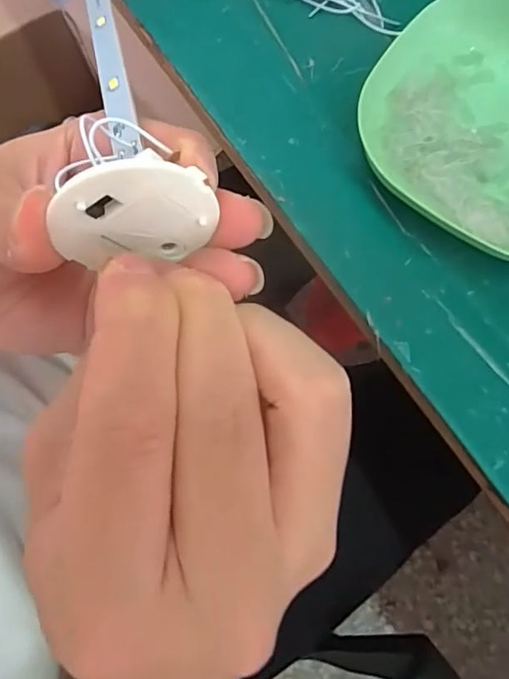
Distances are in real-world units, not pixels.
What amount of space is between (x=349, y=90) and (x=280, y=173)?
0.065 meters

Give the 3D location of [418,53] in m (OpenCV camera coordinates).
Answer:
(0.090, -0.158, 0.260)

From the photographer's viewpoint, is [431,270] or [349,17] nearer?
[431,270]

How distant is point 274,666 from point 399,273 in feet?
1.476

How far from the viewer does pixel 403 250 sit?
0.839 feet

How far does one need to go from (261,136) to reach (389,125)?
69 millimetres

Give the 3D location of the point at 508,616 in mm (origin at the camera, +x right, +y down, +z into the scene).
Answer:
(433, 458, 933)

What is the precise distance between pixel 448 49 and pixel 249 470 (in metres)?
0.274

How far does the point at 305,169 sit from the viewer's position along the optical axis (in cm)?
26.8

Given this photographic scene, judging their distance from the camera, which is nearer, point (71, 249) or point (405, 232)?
point (71, 249)

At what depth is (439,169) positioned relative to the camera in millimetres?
257

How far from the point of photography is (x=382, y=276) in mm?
253

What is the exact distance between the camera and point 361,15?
0.280 metres

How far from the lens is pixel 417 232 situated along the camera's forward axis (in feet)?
0.833

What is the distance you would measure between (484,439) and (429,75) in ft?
0.639

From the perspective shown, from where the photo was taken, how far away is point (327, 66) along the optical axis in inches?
10.89

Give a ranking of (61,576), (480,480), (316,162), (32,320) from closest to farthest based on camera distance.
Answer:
(61,576) < (32,320) < (480,480) < (316,162)

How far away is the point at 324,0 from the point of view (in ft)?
0.928

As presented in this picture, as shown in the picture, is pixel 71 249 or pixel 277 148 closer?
pixel 71 249

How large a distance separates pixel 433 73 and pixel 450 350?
157 millimetres

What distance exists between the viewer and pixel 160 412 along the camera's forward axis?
10.4 centimetres

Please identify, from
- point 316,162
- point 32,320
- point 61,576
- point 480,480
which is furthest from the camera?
point 316,162

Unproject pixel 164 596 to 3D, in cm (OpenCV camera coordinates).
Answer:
(-1.7, 4.9, 11.1)
